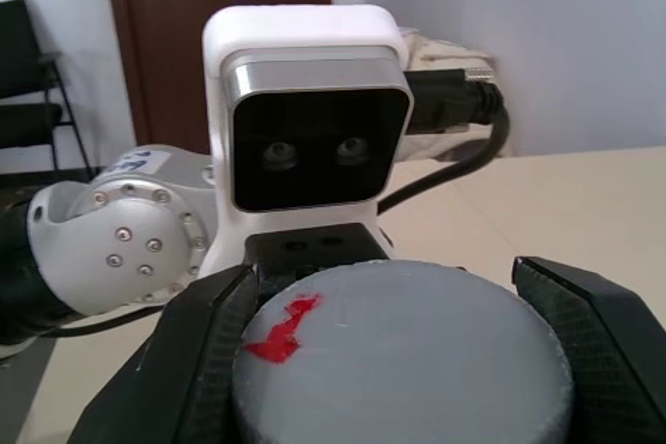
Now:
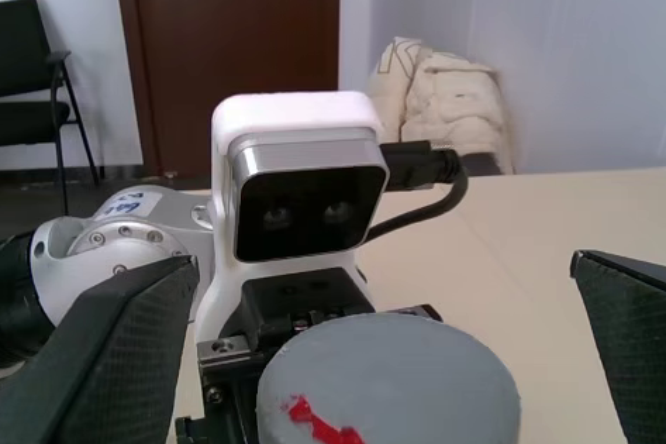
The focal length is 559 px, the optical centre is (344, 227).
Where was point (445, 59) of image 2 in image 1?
[442, 47]
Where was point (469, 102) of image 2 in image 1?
hidden
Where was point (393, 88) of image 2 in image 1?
hidden
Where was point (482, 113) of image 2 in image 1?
hidden
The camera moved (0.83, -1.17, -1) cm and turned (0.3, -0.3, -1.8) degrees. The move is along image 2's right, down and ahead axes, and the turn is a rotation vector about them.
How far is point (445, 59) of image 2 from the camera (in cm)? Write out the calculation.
Same point in image 1: (442, 47)
Lens distortion: small
Corrected for the turn = (442, 47) rotated by (-0.3, 0.3, 1.8) degrees = (450, 53)
Parallax in y = 53 - 59 = -6 px, too small to triangulate
Depth by eye ≈ 131.3 cm
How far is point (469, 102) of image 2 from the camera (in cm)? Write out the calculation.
Same point in image 1: hidden, so can't triangulate
Depth by eye ≈ 124.5 cm
